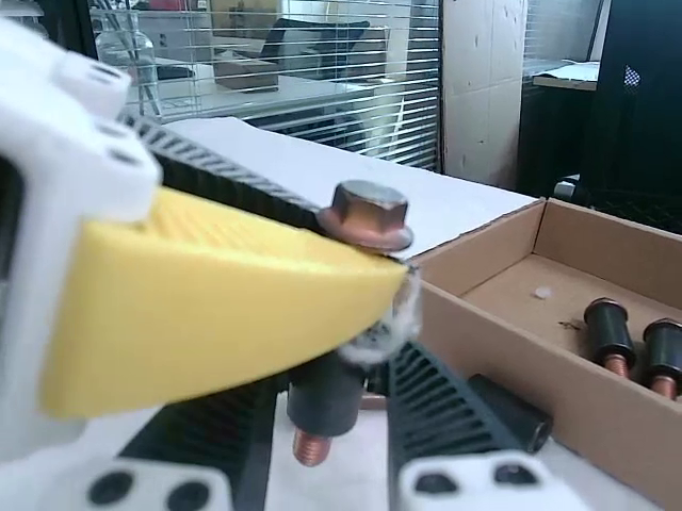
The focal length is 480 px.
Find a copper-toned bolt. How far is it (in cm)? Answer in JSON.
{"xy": [366, 213], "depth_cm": 9.8}
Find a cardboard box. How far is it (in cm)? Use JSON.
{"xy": [486, 325], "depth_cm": 21.6}
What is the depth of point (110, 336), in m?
0.06
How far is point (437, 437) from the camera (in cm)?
8.7
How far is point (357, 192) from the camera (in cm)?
9.9
